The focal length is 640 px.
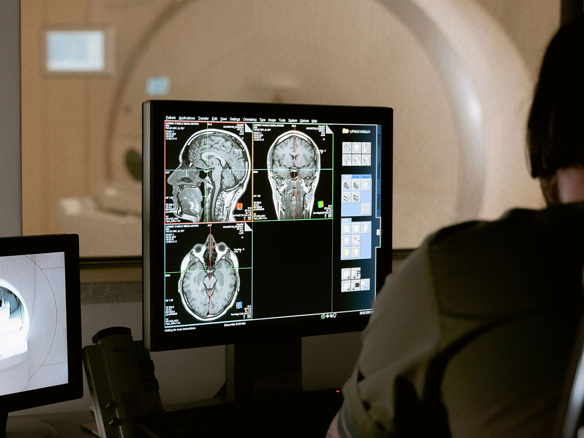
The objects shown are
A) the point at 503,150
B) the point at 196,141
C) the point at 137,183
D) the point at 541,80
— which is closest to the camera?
the point at 541,80

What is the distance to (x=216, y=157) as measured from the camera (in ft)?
4.19

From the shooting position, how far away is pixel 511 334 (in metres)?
0.56

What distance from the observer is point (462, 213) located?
1849 mm

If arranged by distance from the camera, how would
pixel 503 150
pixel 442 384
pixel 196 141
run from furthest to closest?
pixel 503 150
pixel 196 141
pixel 442 384

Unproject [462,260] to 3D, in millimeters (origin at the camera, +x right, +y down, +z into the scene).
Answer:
(155, 38, 590)

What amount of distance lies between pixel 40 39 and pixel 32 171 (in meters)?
0.30

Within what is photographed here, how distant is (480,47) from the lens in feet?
6.08

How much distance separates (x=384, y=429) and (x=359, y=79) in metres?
1.21

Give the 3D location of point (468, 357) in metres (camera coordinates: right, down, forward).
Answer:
(0.16, 0.12, 0.58)

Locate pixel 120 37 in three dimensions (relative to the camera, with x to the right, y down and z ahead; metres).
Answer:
(-0.41, -0.43, 1.51)

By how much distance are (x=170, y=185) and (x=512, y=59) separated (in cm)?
116

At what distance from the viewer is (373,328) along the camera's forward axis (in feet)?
2.21

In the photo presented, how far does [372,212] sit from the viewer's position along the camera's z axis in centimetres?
144

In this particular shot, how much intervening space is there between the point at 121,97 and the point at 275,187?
1.55 ft

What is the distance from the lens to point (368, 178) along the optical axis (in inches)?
56.1

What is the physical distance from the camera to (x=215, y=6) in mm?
1580

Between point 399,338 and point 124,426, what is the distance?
2.61ft

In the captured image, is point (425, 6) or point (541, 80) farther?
point (425, 6)

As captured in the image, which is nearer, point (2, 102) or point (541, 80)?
point (541, 80)

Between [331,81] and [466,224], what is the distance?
3.72 feet

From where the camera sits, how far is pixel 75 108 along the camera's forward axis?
1486 millimetres

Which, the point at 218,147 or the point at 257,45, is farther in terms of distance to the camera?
the point at 257,45
